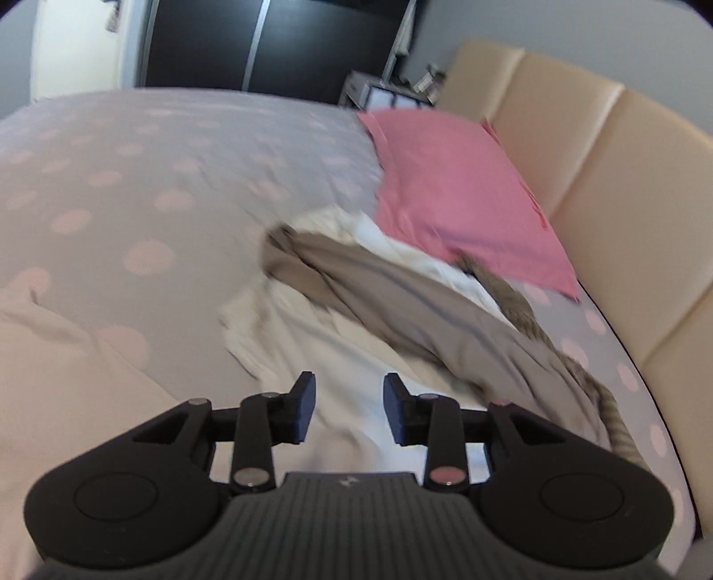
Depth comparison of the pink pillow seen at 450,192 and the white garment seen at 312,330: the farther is the pink pillow.
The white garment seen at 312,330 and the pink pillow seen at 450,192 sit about 46.6 cm from each other.
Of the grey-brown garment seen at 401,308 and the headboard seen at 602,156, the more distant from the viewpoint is the headboard.
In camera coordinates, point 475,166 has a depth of 67.5 cm.
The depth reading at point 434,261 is 39.3 cm.
